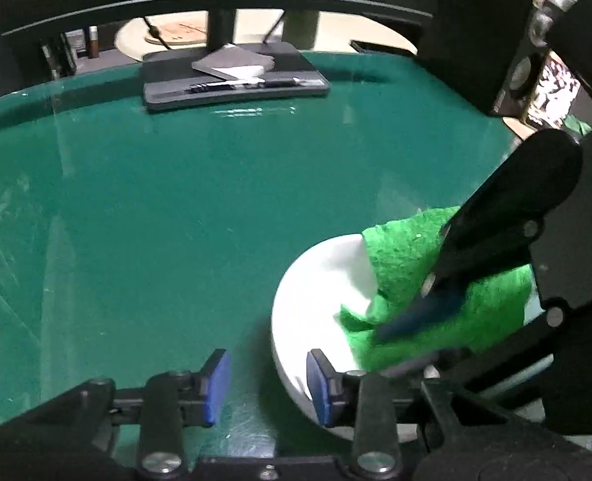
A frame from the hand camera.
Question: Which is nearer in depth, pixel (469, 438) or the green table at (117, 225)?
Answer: pixel (469, 438)

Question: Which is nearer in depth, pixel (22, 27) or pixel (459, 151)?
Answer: pixel (22, 27)

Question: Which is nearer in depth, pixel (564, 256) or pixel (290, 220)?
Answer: pixel (564, 256)

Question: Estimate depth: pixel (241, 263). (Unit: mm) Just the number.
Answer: 242

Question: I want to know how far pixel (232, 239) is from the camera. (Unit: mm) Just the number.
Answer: 255

